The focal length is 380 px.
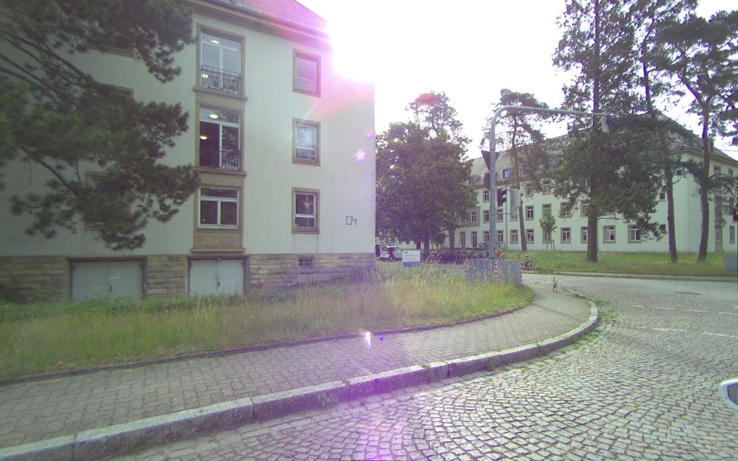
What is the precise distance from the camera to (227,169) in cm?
1751

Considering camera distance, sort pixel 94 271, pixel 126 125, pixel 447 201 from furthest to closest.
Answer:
pixel 447 201, pixel 94 271, pixel 126 125

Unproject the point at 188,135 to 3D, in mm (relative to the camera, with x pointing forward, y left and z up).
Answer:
(16866, 8175, 4216)

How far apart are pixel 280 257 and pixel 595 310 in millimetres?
13898

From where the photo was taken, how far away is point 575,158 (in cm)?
2522

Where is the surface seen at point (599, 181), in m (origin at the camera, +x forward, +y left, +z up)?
(23.00, -13.83, 3.00)

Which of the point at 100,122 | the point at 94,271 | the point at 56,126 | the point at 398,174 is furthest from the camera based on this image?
the point at 398,174

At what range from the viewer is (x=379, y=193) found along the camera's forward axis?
33.0 metres

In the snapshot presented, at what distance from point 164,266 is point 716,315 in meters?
18.3

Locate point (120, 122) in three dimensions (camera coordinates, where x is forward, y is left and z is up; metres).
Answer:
(10.12, 6.71, 2.85)

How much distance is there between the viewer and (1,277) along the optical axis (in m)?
13.7

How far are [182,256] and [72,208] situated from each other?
7999 millimetres

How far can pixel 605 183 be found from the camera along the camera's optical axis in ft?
75.8

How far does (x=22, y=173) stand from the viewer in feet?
45.9

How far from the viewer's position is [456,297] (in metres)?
8.40

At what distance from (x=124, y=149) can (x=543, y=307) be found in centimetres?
1085

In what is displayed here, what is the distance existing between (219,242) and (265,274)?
101 inches

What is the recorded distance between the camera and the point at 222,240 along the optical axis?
17.5 m

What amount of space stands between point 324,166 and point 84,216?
40.8 ft

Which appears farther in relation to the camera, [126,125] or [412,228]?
[412,228]

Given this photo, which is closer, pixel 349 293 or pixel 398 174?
pixel 349 293

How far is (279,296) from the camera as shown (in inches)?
358

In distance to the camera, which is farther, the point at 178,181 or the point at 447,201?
the point at 447,201
